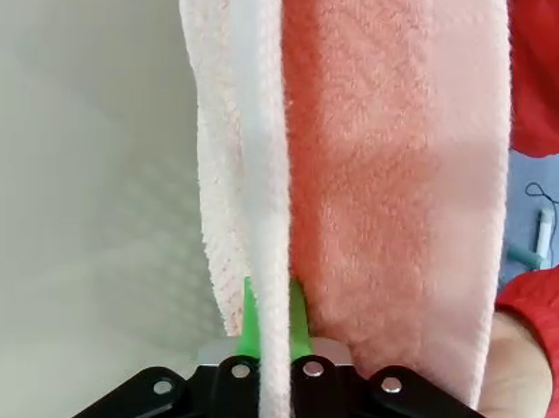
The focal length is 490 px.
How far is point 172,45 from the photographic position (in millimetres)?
453

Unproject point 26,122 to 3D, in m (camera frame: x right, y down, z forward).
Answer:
(-0.246, -0.083, 0.428)

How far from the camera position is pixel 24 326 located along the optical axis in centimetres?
47.4

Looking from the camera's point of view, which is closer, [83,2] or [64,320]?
[83,2]

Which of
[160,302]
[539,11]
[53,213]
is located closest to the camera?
[539,11]

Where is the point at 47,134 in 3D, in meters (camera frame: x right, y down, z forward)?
(-0.226, -0.072, 0.437)

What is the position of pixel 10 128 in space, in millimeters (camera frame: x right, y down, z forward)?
(-263, -77, 425)

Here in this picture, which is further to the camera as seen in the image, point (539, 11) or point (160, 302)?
point (160, 302)

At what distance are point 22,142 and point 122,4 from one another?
6.58 inches

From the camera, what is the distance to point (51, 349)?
49.0 centimetres

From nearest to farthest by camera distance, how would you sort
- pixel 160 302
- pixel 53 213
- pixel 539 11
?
pixel 539 11
pixel 53 213
pixel 160 302

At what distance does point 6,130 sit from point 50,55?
0.280ft

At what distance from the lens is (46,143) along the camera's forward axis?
440 millimetres

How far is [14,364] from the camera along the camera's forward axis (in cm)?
48.0

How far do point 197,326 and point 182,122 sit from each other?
0.226m

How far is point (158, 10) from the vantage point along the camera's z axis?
0.441 metres

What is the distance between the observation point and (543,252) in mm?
1844

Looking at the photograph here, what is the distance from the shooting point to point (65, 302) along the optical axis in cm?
48.2

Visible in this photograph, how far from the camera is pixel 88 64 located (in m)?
0.434

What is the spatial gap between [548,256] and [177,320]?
1.860 metres

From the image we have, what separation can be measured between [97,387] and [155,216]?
219mm
